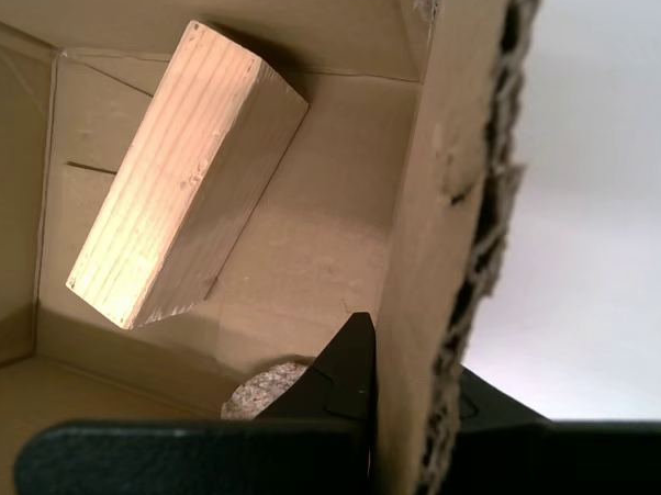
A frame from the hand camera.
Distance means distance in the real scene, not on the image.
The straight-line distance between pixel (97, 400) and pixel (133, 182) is 143 millimeters.
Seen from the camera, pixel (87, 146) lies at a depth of 255 millimeters.
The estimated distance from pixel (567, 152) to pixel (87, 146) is 258 millimeters.
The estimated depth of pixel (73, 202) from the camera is 260 millimeters.
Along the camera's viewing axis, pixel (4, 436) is 207 millimeters out.
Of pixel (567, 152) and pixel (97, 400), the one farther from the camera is pixel (97, 400).
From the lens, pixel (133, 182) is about 174 millimeters away.
